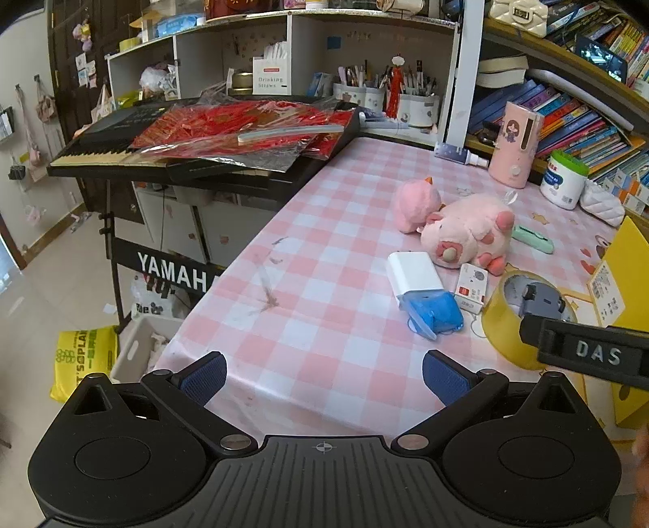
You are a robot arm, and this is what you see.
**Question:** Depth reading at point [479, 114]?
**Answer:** About 571 mm.

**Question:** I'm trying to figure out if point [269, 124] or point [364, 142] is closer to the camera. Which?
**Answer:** Point [269, 124].

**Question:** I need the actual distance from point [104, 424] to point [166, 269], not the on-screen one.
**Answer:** About 978 mm.

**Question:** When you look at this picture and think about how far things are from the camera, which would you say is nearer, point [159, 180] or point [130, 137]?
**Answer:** Point [159, 180].

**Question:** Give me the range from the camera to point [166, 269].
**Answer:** About 908 mm.

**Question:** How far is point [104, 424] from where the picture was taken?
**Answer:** About 55 mm.

